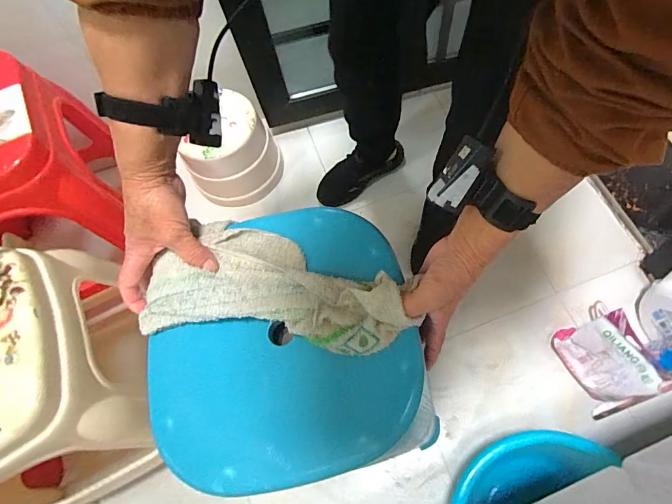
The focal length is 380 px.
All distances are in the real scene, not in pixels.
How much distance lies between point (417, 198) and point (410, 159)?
4.36 inches

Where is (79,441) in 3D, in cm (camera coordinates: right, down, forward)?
(-33.3, 24.6, 53.1)

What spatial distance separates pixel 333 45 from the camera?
61.7 centimetres

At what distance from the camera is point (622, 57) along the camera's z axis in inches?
8.59

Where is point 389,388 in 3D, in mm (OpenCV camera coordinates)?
(54, 137, 385)

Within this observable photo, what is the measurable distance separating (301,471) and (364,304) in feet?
0.547

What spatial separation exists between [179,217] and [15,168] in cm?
40.5

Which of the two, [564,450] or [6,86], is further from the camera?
[6,86]

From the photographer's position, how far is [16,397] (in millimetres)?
479

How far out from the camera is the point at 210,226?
46.3 cm

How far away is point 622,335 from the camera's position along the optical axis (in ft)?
2.206

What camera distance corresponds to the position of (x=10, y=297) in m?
0.525

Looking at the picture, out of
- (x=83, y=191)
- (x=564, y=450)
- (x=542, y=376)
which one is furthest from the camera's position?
(x=542, y=376)

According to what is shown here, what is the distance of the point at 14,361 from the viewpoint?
0.495 metres

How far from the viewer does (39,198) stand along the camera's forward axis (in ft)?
2.169

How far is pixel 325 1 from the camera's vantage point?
80.7 centimetres

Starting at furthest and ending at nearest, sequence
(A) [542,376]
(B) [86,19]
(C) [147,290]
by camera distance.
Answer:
(A) [542,376] → (C) [147,290] → (B) [86,19]

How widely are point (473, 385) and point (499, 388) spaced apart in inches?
2.12

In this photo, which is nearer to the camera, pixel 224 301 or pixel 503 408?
pixel 224 301

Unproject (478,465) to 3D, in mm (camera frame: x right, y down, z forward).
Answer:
(247, 368, 653)

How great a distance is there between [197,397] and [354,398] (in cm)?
16.2

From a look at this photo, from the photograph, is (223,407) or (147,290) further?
(147,290)

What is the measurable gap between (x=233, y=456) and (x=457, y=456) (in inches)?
23.44
